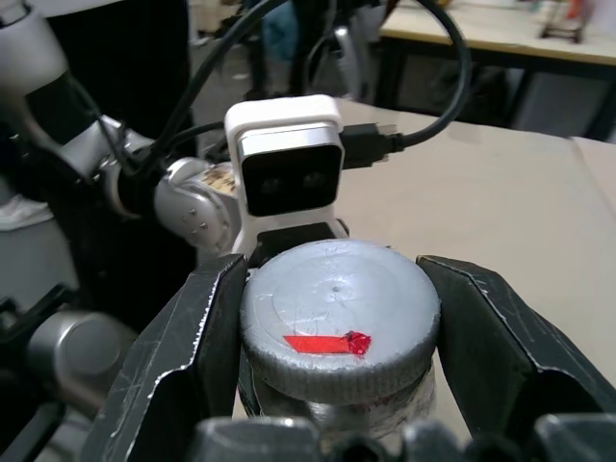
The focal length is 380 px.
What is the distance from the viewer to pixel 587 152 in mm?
547

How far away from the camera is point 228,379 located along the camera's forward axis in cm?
7.6

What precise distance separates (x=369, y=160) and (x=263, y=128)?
2.17 inches

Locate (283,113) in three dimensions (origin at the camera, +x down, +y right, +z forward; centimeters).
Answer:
(-4.5, -0.7, 14.5)

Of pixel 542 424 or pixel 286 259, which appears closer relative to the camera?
pixel 542 424

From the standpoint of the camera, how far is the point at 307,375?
7.0 cm

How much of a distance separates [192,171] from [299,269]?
19.8 cm

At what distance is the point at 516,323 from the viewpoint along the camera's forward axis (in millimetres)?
64

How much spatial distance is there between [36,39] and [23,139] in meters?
0.07

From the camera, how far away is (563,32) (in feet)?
3.39

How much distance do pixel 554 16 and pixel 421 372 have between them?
1.31 m

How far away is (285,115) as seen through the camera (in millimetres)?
144

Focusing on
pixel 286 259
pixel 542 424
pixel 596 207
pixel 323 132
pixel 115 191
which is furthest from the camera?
pixel 596 207

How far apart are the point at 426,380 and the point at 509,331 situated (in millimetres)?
29

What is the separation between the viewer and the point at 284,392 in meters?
0.07

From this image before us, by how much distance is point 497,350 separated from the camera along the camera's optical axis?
65 mm

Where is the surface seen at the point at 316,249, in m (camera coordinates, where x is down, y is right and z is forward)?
(0.005, 0.004, 0.103)

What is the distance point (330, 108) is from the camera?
0.15m

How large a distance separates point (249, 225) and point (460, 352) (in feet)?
0.38

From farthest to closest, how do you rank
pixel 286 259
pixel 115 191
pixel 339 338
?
pixel 115 191 > pixel 286 259 > pixel 339 338

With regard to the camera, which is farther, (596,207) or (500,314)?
(596,207)

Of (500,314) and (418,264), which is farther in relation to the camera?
(418,264)

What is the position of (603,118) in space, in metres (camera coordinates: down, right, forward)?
(-0.310, 0.831, 1.037)
